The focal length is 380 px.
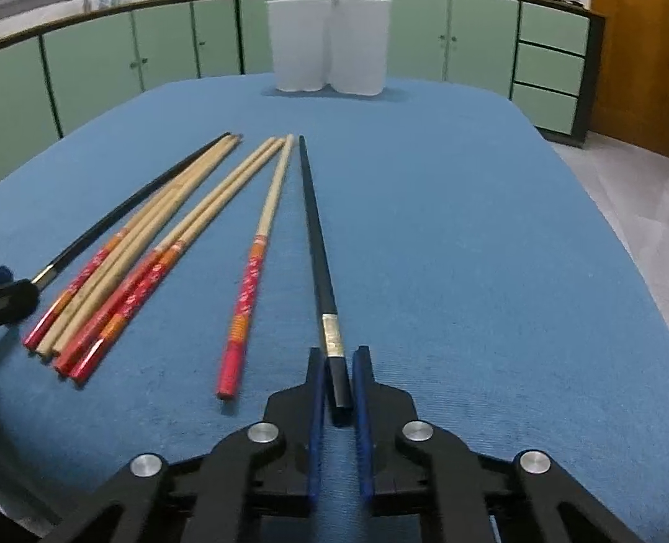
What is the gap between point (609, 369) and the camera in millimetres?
121

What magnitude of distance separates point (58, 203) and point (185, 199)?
12.4cm

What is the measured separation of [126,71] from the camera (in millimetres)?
1390

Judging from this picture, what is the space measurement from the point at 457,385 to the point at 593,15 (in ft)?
7.010

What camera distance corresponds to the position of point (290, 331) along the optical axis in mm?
145

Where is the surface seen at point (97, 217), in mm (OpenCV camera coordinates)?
(-159, -35, 218)

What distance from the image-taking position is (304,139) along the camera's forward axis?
11.69 inches

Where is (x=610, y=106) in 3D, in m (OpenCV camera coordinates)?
(1.859, -1.096, 1.881)

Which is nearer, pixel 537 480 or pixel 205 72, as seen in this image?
pixel 537 480

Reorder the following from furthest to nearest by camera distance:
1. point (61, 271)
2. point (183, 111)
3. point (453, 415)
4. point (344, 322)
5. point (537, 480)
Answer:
point (183, 111) → point (61, 271) → point (344, 322) → point (453, 415) → point (537, 480)

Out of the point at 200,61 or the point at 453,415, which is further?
the point at 200,61

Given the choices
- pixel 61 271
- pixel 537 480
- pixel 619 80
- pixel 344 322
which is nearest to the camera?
pixel 537 480

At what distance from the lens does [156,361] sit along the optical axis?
0.133 metres

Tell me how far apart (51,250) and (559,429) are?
0.277m

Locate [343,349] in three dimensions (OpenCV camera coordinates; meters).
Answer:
(0.003, 0.028, 0.137)

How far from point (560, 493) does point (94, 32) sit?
185.1cm

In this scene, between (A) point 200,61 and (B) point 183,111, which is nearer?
(B) point 183,111

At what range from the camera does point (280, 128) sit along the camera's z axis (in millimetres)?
328

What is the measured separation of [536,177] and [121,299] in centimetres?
27.9

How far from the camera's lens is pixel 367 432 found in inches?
3.24

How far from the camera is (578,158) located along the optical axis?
1601 millimetres

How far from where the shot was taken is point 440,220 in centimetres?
20.4

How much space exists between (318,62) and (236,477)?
0.464m
